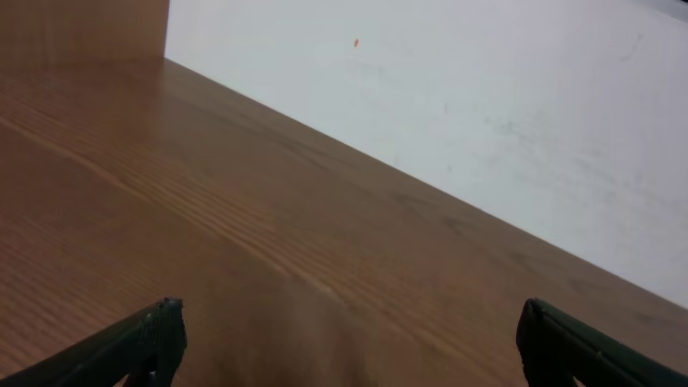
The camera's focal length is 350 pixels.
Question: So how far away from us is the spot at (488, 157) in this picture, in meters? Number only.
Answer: 0.570

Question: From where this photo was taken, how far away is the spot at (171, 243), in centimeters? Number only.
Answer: 31.3

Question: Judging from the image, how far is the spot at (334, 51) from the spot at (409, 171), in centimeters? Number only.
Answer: 24.0

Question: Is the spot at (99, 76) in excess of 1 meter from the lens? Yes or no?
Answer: No

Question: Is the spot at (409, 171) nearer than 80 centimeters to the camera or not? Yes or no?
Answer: Yes

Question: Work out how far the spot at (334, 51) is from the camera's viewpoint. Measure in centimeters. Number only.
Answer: 57.6

